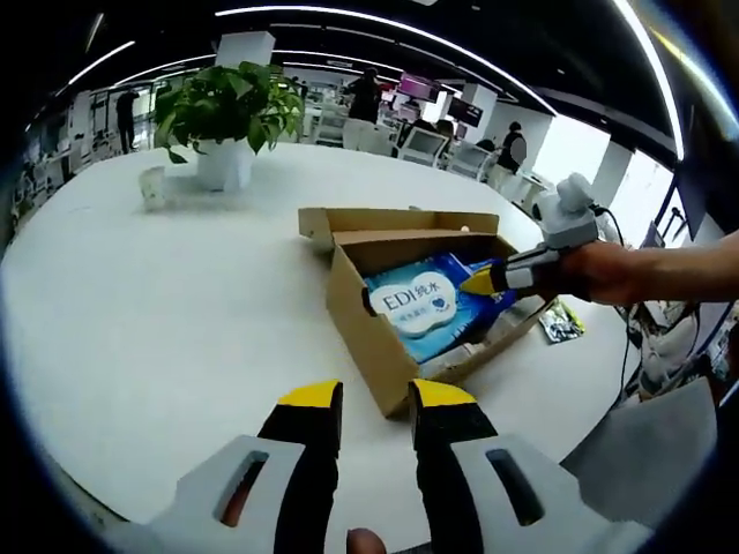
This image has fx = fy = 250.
How far off is point x=319, y=110 from whoever took this picture? Give it in centimetres. 248.5
camera to point x=231, y=399 distance pls
Give it in centimetres. 17.2
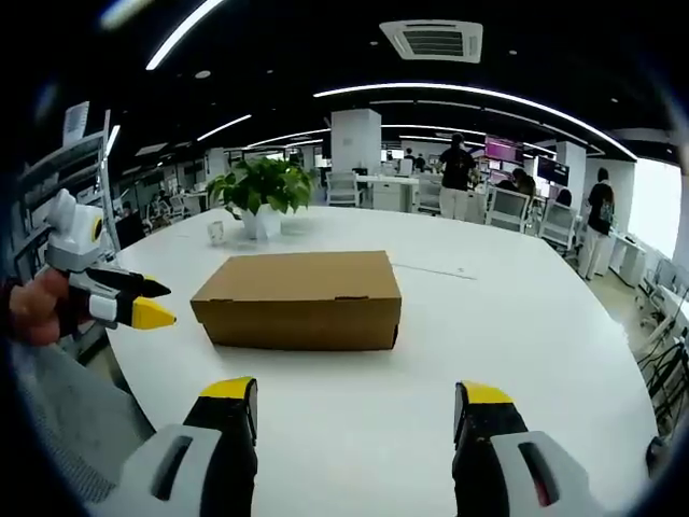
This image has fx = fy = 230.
How far off is point x=440, y=105 from whoever took this picture? Give it in centimetres. 387.2
camera to point x=480, y=200 distance pls
Give it in centimetres. 254.3
